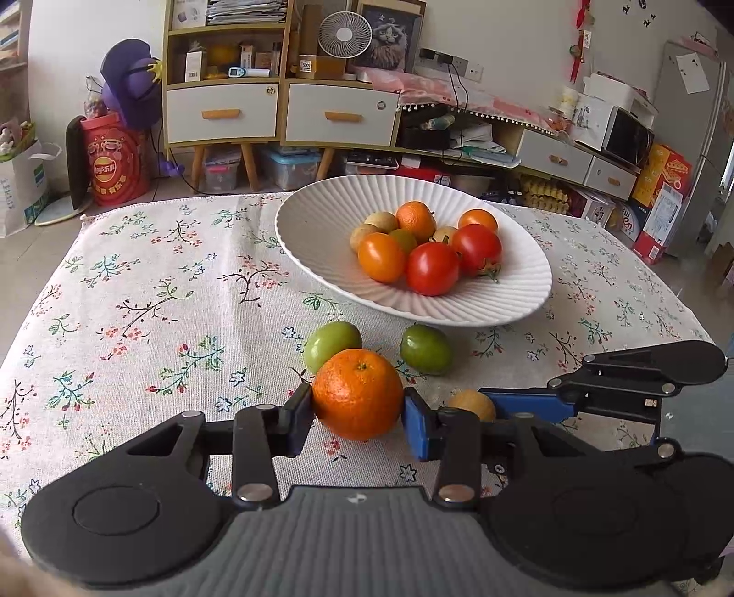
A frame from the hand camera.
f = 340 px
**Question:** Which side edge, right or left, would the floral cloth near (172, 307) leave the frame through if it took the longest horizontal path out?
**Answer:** Right

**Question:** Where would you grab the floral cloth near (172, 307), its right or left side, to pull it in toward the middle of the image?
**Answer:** Right

